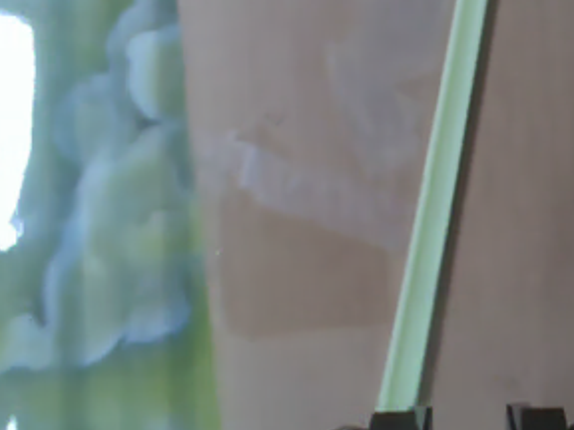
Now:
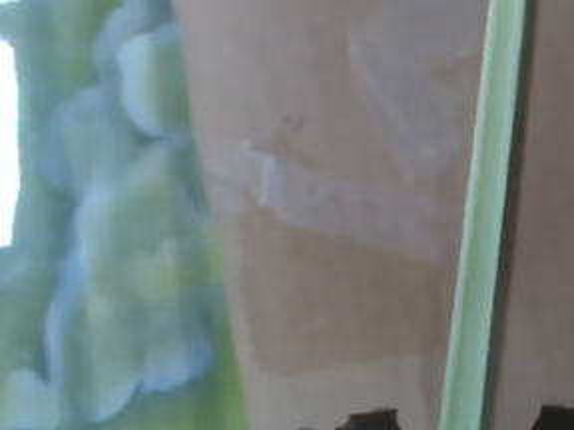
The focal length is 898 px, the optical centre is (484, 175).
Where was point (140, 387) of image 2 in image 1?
[124, 338]
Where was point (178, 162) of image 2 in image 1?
[172, 144]
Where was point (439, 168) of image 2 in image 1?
[397, 168]
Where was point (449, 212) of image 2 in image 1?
[403, 207]
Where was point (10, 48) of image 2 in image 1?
[33, 34]
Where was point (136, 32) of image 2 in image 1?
[144, 29]
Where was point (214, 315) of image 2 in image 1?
[192, 281]
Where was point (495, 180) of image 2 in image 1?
[445, 182]
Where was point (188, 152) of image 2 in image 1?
[181, 137]
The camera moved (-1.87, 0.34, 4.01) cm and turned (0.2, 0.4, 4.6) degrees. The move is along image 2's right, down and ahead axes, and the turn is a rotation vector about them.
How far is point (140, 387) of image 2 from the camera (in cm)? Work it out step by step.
In image 1: (124, 338)
Lens distortion: small
With the camera's turn undone = (124, 338) rotated by (-0.2, -0.4, -4.6) degrees = (131, 370)
Shift in y = 370 - 387 = -17 px
Pixels from centre = 370 - 175 = 195 px
Depth = (focal length * move down - pixels from centre * move ahead) / shift = (898 * 0.34 - 195 * 4.01) / (-17) = (305.32 - 781.95) / (-17) = -476.63 / (-17) = 28.0 cm
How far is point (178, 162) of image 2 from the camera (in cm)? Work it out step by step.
In image 1: (172, 144)
Lens distortion: small
With the camera's turn undone = (172, 144) rotated by (-0.2, -0.4, -4.6) degrees = (164, 172)
Shift in x = 164 - 178 = -14 px
Pixels from centre = 164 - 484 = -320 px
Depth = (focal length * move right - pixels from centre * move ahead) / shift = (898 * (-1.87) - (-320) * 4.01) / (-14) = (-1679.26 - (-1283.2)) / (-14) = -396.06 / (-14) = 28.3 cm
